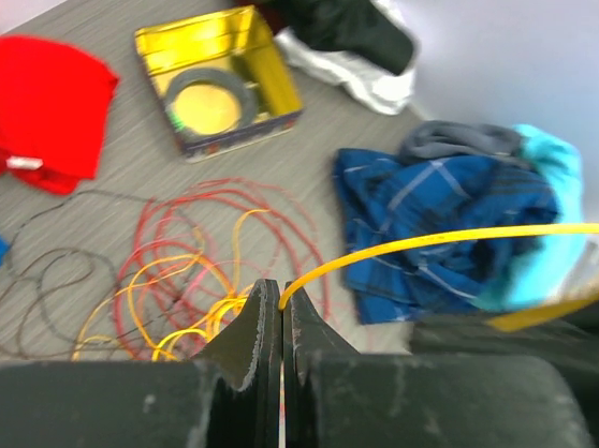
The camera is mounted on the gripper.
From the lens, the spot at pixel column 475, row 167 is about 486 millimetres away.
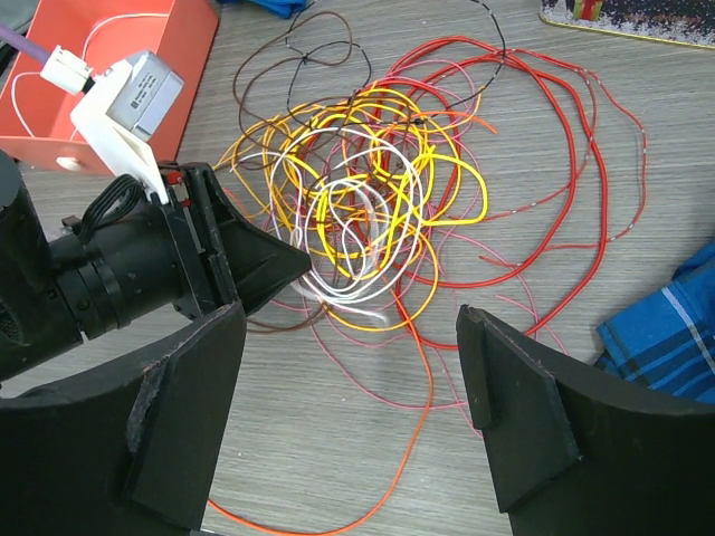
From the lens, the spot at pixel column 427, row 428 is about 301 millimetres away.
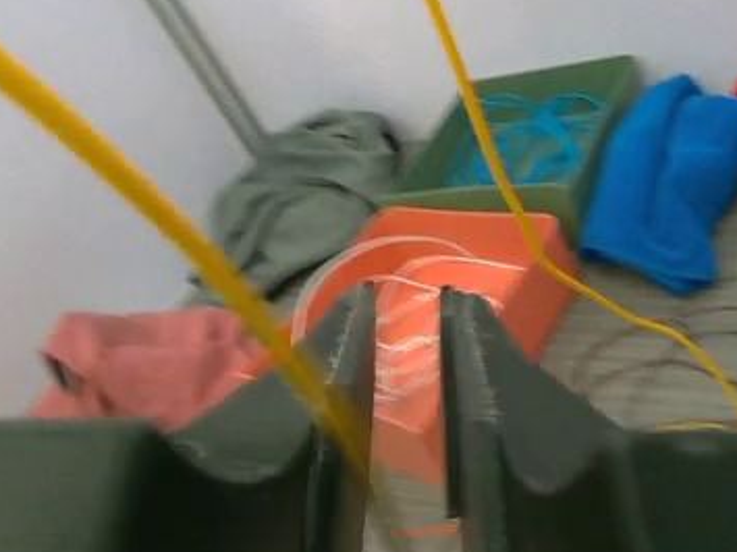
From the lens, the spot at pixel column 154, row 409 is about 653 millimetres away.
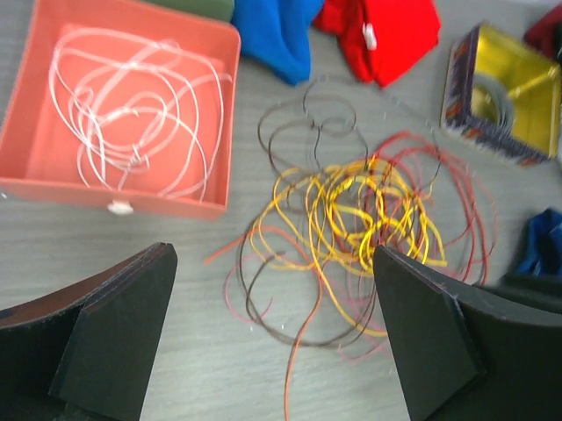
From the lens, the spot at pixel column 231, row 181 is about 384 millimetres away.
